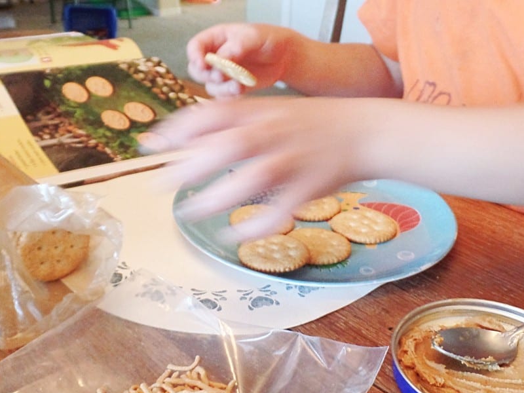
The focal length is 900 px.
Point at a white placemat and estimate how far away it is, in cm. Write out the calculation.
Location: (198, 268)
Edges: (72, 190), (314, 318)
Apparent size = √((314 - 72)² + (318 - 190)²) = 274 px
Real size ≈ 18.0 cm
Depth = focal length × real size / apparent size = 900 × 18.0 / 274 = 59.1 cm
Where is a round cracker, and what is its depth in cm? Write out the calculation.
Location: (52, 253)
Edges: (18, 254), (88, 251)
Apparent size = √((88 - 18)² + (254 - 251)²) = 70 px
Real size ≈ 4.5 cm
Depth = focal length × real size / apparent size = 900 × 4.5 / 70 = 57.9 cm
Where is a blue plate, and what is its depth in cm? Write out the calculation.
Location: (364, 260)
Edges: (193, 244), (455, 232)
Apparent size = √((455 - 193)² + (244 - 232)²) = 262 px
Real size ≈ 18.2 cm
Depth = focal length × real size / apparent size = 900 × 18.2 / 262 = 62.5 cm
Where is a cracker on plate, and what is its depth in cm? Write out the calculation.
Location: (273, 254)
Edges: (238, 254), (308, 253)
Apparent size = √((308 - 238)² + (254 - 253)²) = 70 px
Real size ≈ 4.8 cm
Depth = focal length × real size / apparent size = 900 × 4.8 / 70 = 61.7 cm
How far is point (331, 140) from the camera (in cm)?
45.4
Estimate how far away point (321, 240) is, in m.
0.62
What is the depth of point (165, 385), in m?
0.50
